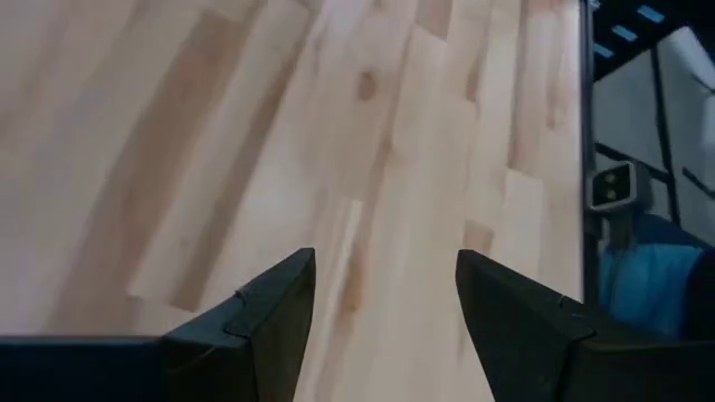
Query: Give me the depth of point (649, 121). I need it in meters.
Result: 1.817
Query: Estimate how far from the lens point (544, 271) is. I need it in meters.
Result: 0.331
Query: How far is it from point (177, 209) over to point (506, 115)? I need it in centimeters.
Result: 32.1
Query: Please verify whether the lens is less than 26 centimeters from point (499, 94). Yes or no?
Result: no
